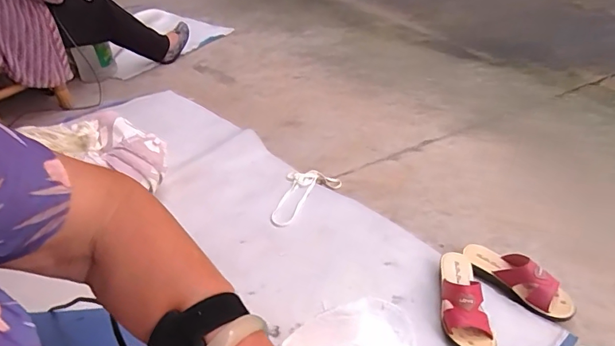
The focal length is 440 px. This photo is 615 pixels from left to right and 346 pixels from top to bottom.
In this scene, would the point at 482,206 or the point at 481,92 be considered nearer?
the point at 482,206

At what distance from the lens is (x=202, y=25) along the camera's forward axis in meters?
2.203

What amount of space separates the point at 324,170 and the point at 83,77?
1109 millimetres

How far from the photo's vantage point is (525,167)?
1313mm

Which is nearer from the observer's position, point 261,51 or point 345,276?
point 345,276

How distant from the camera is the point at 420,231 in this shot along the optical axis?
3.449 ft

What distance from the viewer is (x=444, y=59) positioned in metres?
1.987

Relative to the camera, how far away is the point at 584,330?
0.857 meters

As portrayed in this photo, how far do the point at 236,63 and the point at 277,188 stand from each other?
88.6cm

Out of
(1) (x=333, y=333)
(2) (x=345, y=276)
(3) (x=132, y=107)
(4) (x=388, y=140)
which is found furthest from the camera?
(3) (x=132, y=107)

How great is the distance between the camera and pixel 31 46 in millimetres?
1423

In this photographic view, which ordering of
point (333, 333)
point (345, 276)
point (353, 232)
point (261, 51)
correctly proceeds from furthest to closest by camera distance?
point (261, 51) > point (353, 232) > point (345, 276) > point (333, 333)

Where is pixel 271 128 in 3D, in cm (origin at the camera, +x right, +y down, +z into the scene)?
(-11.8, -14.6, 142.9)

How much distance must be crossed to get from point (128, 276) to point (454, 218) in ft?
3.150

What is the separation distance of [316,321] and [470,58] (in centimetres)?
180.1

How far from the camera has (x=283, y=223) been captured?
110.3 cm

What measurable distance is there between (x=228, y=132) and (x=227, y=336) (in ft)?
4.092

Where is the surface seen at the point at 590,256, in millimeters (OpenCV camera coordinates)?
(634, 188, 993)

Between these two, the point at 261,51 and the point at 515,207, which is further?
the point at 261,51

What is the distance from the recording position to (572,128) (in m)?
1.463

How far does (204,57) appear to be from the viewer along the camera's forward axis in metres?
1.942

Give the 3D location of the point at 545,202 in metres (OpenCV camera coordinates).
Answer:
(0.626, 0.078, 1.162)

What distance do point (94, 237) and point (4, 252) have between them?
5.3cm
